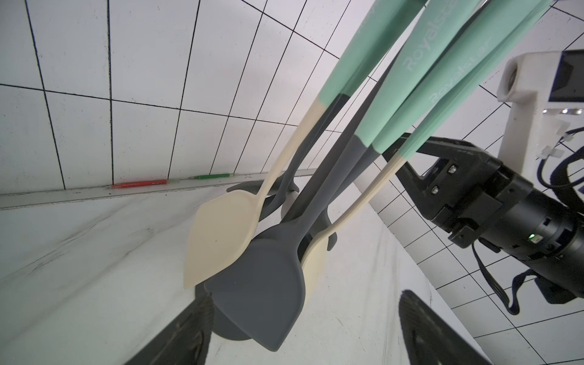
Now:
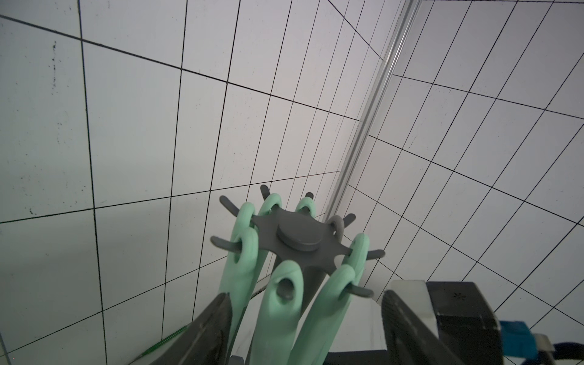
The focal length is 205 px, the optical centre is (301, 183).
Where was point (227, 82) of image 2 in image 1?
out of view
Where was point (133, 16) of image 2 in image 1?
out of view
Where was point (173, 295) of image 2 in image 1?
[229, 134]
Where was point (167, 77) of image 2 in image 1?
out of view
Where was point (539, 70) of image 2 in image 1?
out of view
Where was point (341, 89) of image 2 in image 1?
out of view
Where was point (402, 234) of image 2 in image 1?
hidden
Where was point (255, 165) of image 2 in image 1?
[338, 27]
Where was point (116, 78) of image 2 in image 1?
out of view
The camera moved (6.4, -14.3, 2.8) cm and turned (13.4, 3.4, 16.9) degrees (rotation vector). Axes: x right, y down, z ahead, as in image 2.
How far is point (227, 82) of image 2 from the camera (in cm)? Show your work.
Match in image 1: out of view, so can't triangulate
Depth by eye ≈ 28.0 cm
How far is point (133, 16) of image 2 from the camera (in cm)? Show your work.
Match in image 1: out of view, so can't triangulate
Depth by eye ≈ 18.9 cm
